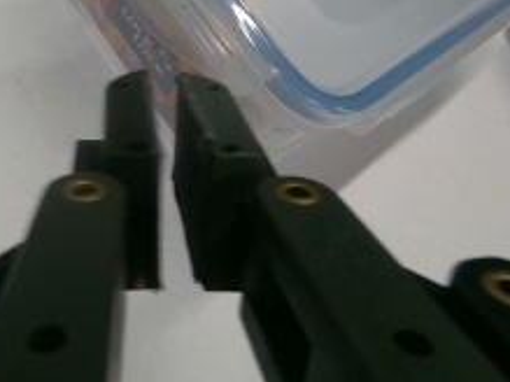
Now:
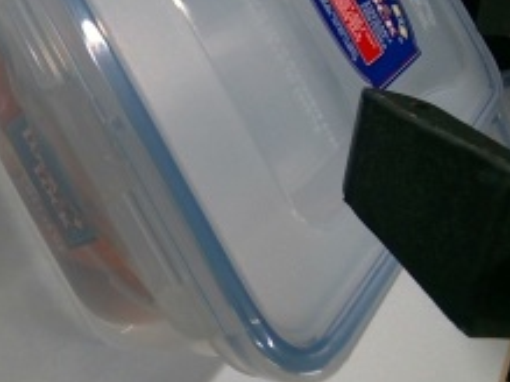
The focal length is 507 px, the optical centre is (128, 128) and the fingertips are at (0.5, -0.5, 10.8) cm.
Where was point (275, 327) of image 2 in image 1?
[315, 89]
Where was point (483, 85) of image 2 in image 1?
out of view
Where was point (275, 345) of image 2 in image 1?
[313, 93]
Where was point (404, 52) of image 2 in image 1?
out of view
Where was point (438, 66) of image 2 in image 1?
out of view
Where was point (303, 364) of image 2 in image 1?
[342, 105]
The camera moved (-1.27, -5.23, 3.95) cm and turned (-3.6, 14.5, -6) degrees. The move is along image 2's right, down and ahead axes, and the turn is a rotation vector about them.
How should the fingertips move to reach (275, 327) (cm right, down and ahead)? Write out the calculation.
Match in image 1: (315, 89)
Lens distortion: small
Without the rotation = (315, 89) rotated by (3.6, -14.5, 6) degrees = (184, 72)
Parallax in y = 72 - 327 = -255 px
Pixels from centre = 72 - 128 = -56 px
Depth = (focal length * move down - pixels from centre * move ahead) / parallax = (507 * (-5.23) - (-56) * 3.95) / (-255) = (-2651.61 - (-221.2)) / (-255) = -2430.41 / (-255) = 9.5 cm
Right of the camera = (x - centre x) * depth / focal length = (275 - 128) * 9.5 / 507 = 2.8 cm
Down from the camera = (y - centre y) * depth / focal length = (327 - 128) * 9.5 / 507 = 3.7 cm
From the fingertips = (right, down, depth) - fingertips = (2.8, 3.7, 9.5) - (0.5, -0.5, 10.8) = (2.3, 4.2, -1.3) cm
Between the fingers? no
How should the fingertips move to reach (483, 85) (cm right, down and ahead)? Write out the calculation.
Match in image 1: out of view, so can't triangulate
Depth ≈ 18.2 cm
Right of the camera ≈ 12.9 cm
Down from the camera ≈ -1.6 cm
From the fingertips = (right, down, depth) - fingertips = (12.9, -1.6, 18.2) - (0.5, -0.5, 10.8) = (12.4, -1.1, 7.4) cm
Between the fingers? no
